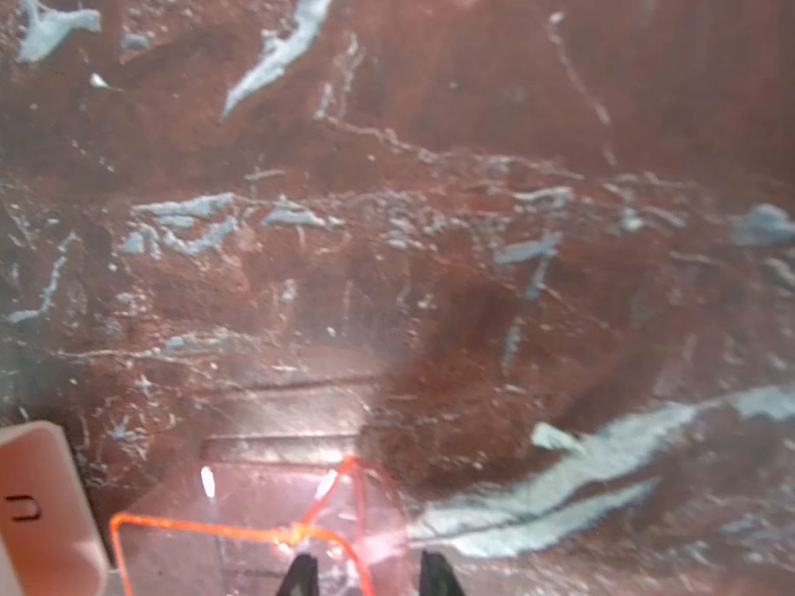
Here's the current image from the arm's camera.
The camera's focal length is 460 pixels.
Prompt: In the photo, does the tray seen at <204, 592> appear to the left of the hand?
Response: Yep.

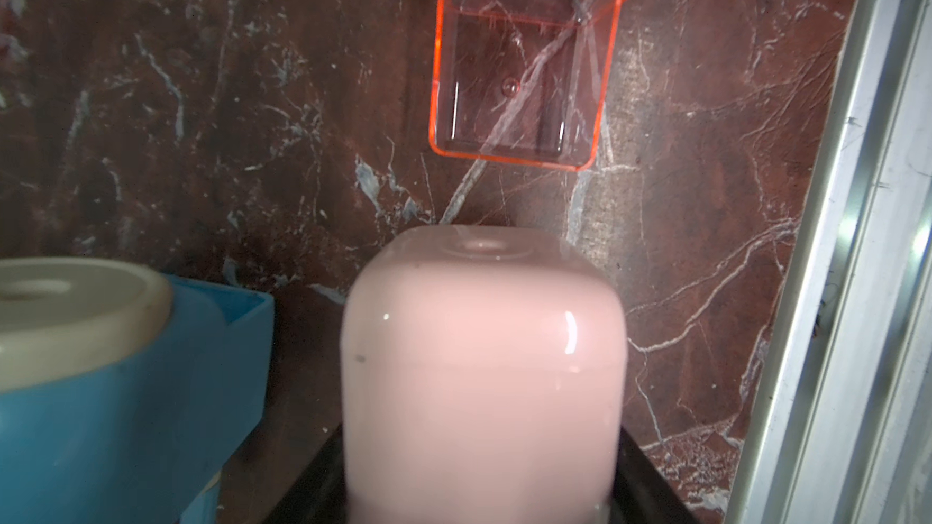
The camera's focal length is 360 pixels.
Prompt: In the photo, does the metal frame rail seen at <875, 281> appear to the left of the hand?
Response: Nope.

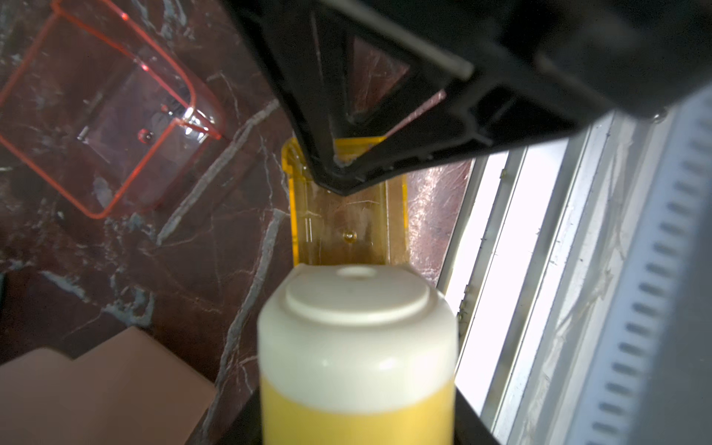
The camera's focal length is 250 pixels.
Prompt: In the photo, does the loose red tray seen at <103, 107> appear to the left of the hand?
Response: Yep.

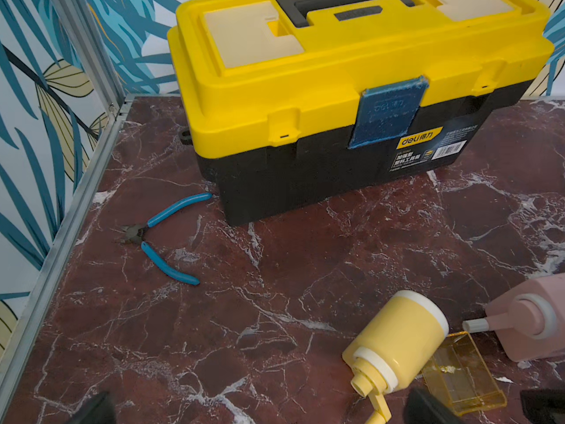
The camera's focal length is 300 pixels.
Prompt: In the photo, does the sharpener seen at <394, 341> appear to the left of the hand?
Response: Nope.

